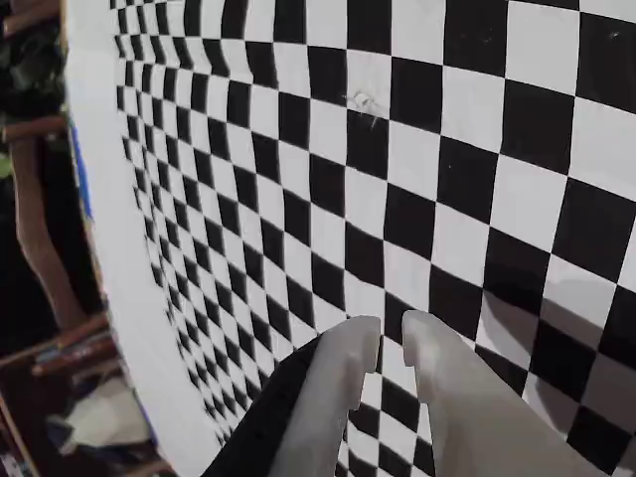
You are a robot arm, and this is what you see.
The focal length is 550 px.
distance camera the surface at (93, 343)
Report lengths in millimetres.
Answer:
Its depth is about 1205mm.
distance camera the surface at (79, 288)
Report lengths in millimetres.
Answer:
Its depth is about 765mm.
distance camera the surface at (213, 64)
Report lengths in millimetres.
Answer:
Its depth is about 237mm.
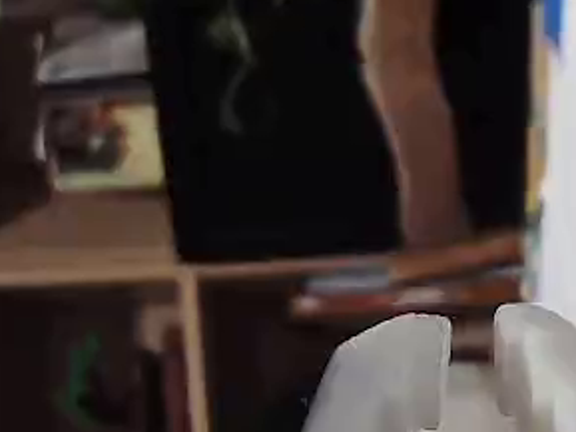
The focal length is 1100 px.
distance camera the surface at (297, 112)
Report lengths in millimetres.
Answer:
Its depth is about 1174mm.
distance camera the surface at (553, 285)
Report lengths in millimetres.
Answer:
Its depth is about 672mm.
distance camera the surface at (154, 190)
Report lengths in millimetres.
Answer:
Its depth is about 1641mm.
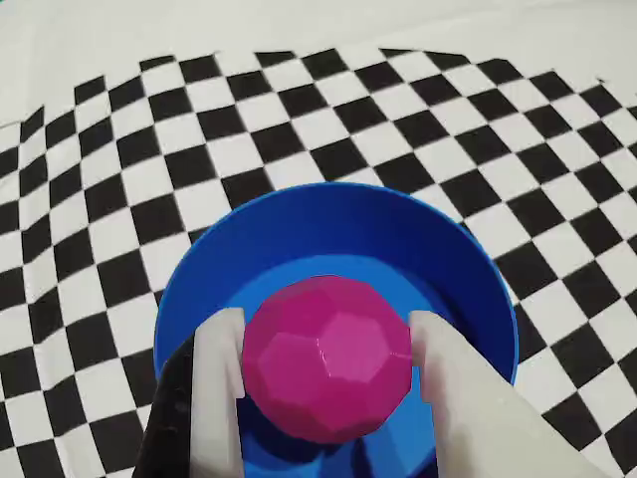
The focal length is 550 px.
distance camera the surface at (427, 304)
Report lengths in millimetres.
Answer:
Its depth is about 189mm.
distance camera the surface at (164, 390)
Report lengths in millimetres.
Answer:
Its depth is about 90mm.
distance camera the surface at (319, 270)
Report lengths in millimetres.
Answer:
Its depth is about 198mm.
